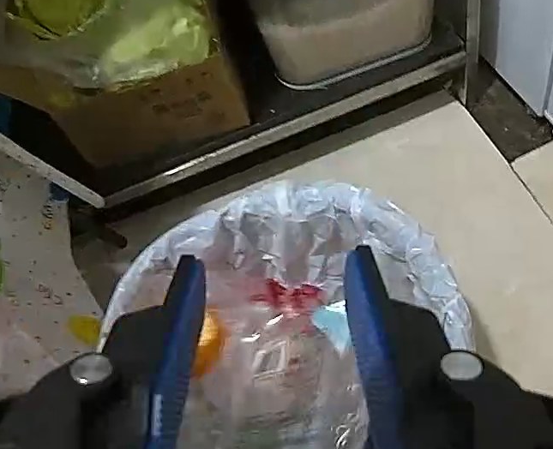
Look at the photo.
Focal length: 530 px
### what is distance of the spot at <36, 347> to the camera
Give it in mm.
330 mm or so.

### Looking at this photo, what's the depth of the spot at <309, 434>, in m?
Approximately 0.329 m.

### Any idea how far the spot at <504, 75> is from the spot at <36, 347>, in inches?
~29.0 in

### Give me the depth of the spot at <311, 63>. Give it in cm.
About 65.8 cm from the camera.

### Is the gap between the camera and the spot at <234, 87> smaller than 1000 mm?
yes

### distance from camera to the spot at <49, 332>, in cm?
39.1 cm.

